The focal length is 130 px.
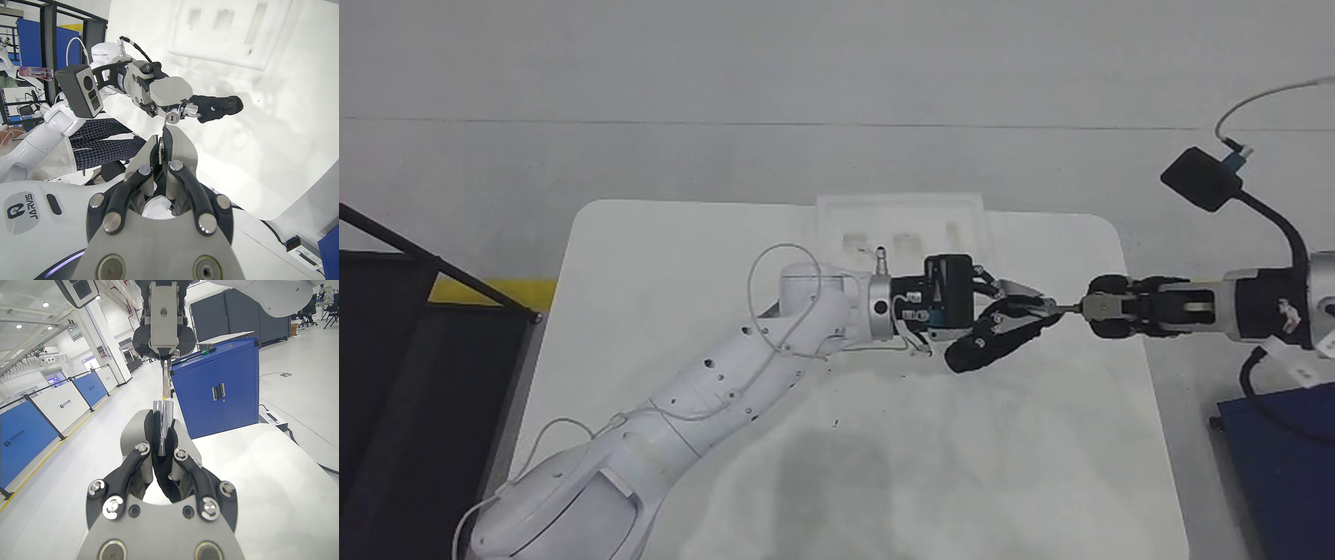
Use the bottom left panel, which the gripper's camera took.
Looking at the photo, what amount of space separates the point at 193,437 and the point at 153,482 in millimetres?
850

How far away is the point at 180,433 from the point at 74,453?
2586 mm

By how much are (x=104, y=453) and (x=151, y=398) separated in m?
1.664

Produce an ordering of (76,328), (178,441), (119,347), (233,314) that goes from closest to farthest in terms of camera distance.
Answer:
1. (178,441)
2. (233,314)
3. (76,328)
4. (119,347)

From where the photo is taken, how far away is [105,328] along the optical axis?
4.795 m

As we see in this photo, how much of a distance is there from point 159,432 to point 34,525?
6.577 feet

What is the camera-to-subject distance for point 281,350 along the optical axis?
2.748 meters

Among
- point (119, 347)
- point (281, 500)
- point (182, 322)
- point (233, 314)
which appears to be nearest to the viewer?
point (182, 322)

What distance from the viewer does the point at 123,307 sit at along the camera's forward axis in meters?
5.574

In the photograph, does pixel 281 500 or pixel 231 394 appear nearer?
pixel 281 500

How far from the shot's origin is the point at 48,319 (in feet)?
13.283

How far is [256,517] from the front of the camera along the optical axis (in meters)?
0.251

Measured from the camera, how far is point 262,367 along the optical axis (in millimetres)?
2365

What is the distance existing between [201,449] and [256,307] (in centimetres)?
461.8

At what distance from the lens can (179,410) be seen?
6.803 ft

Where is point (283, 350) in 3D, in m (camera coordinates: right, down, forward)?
(2.821, -1.670, 2.716)

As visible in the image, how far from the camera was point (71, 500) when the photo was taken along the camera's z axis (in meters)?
1.286

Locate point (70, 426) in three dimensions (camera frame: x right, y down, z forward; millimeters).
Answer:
(-2456, 127, 3325)

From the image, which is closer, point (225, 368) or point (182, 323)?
point (182, 323)

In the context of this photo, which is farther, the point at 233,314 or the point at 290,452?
the point at 233,314

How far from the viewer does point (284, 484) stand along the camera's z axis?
0.280 meters

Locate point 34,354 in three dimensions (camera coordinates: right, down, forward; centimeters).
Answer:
(-478.2, -252.9, 433.8)

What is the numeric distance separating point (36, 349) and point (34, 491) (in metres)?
5.601
